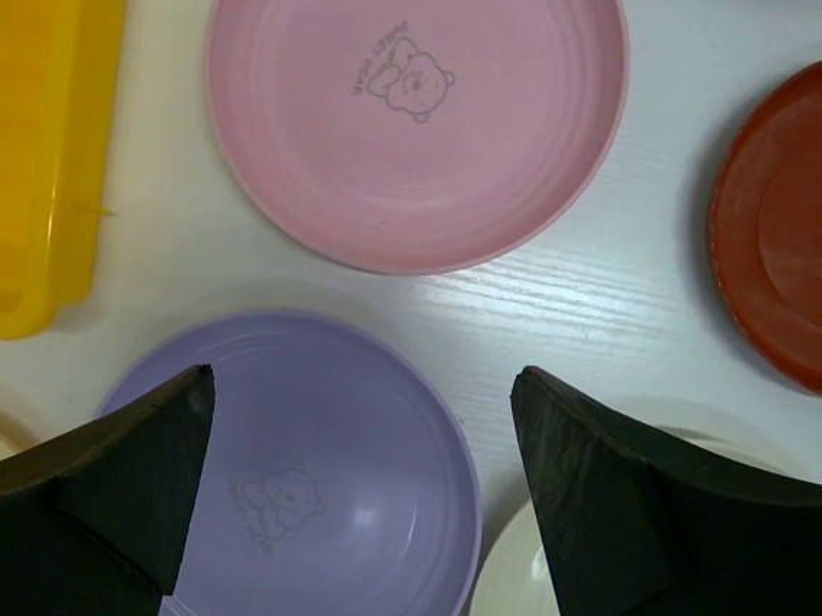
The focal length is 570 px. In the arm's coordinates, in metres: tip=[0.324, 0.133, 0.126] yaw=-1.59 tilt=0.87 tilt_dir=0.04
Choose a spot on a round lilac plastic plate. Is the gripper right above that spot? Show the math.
Round lilac plastic plate: pixel (338, 514)
Spot straight below the gripper: (381, 344)
Offset right in the image ~ -0.023 m
Offset up in the image ~ -0.089 m
Image right, in the arm's axes = (cos(yaw), sin(yaw)) = (cos(-1.59), sin(-1.59)) = (-0.019, -1.000)
Image up, in the arm's axes = (-sin(yaw), cos(yaw)) = (1.000, -0.019)
Move = offset right * image right + offset up * image up = -0.023 * (-0.019, -1.000) + (-0.089) * (1.000, -0.019) = (-0.089, 0.025) m
New position = tip + move = (0.324, 0.133) + (-0.089, 0.025) = (0.235, 0.158) m
Distance to move = sqrt((-0.089)**2 + 0.025**2) = 0.092 m
Lined up (within 0.02 m)? 0.092 >= 0.02, so no
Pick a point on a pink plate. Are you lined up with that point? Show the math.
Pink plate: pixel (417, 98)
Spot straight below the gripper: (381, 344)
Offset right in the image ~ 0.018 m
Offset up in the image ~ 0.123 m
Image right, in the arm's axes = (cos(yaw), sin(yaw)) = (cos(-1.59), sin(-1.59)) = (-0.019, -1.000)
Image up, in the arm's axes = (-sin(yaw), cos(yaw)) = (1.000, -0.019)
Move = offset right * image right + offset up * image up = 0.018 * (-0.019, -1.000) + 0.123 * (1.000, -0.019) = (0.123, -0.020) m
New position = tip + move = (0.324, 0.133) + (0.123, -0.020) = (0.447, 0.113) m
Distance to move = sqrt(0.123**2 + (-0.020)**2) = 0.125 m
Lined up (within 0.02 m)? 0.125 >= 0.02, so no
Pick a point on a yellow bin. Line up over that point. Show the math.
Yellow bin: pixel (12, 26)
Spot straight below the gripper: (381, 344)
Offset right in the image ~ -0.193 m
Offset up in the image ~ 0.165 m
Image right, in the arm's axes = (cos(yaw), sin(yaw)) = (cos(-1.59), sin(-1.59)) = (-0.019, -1.000)
Image up, in the arm's axes = (-sin(yaw), cos(yaw)) = (1.000, -0.019)
Move = offset right * image right + offset up * image up = -0.193 * (-0.019, -1.000) + 0.165 * (1.000, -0.019) = (0.169, 0.190) m
New position = tip + move = (0.324, 0.133) + (0.169, 0.190) = (0.493, 0.323) m
Distance to move = sqrt(0.169**2 + 0.190**2) = 0.254 m
Lined up before the move (within 0.02 m)? 0.254 >= 0.02, so no
